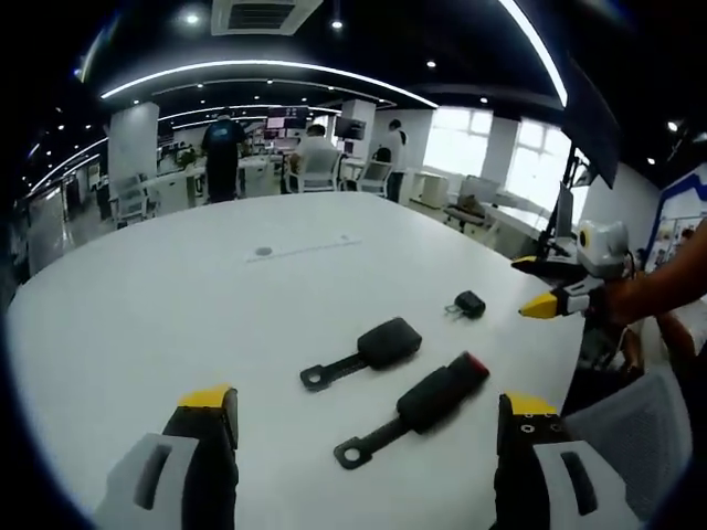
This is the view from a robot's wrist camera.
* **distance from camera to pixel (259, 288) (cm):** 37
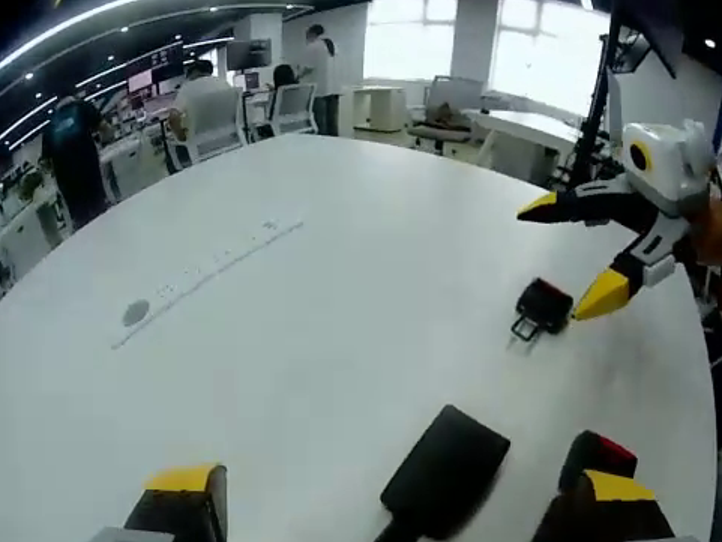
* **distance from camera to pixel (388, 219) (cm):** 43
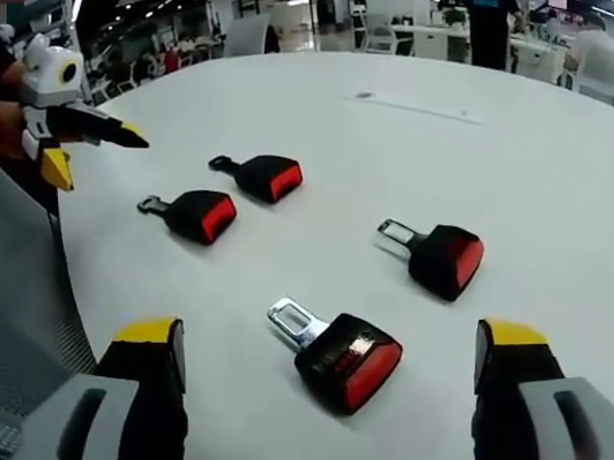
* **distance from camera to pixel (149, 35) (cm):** 445
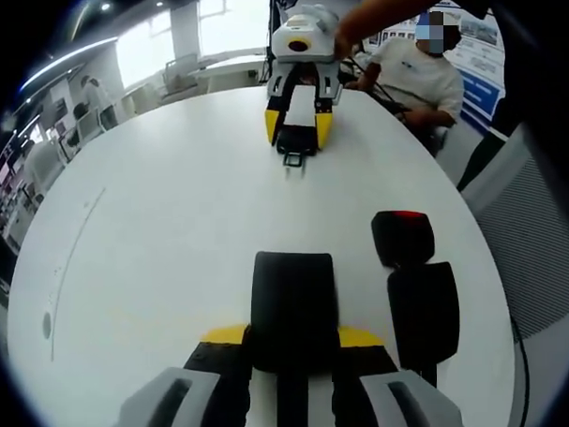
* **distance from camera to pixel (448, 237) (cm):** 17
